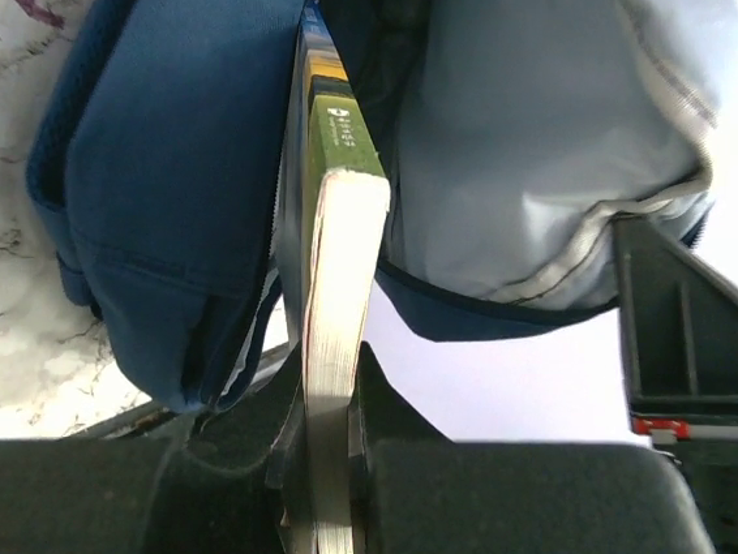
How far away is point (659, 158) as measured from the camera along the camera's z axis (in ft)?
0.64

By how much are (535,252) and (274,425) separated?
0.18 m

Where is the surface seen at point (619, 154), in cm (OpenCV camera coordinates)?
(10.0, -4.9, 20.4)

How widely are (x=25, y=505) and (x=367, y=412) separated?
0.210 ft

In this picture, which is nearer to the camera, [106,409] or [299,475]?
[299,475]

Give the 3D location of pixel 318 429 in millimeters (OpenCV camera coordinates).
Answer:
(-10, 30, 100)

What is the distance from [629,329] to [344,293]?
0.604 ft

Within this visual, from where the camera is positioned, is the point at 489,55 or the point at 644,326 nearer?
the point at 644,326

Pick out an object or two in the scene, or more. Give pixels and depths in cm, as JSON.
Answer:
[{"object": "stiff book", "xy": [344, 241], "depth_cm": 8.3}]

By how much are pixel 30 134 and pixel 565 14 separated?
0.23 metres

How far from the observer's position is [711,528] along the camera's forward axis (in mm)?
234

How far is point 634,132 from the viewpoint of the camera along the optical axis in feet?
0.66

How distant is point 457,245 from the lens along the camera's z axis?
0.27 metres

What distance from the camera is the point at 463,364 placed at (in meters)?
0.79

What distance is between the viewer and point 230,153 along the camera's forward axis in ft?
0.60

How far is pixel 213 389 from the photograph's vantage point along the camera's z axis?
0.685ft

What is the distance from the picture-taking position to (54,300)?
0.25 m

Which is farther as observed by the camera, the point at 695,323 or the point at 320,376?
the point at 695,323
